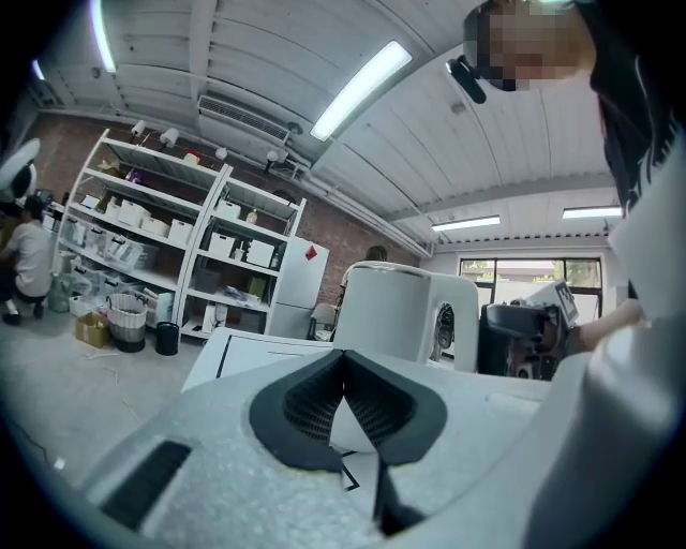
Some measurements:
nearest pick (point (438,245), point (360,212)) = point (360,212)
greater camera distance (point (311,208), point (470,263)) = point (470,263)
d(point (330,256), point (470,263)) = 13 feet
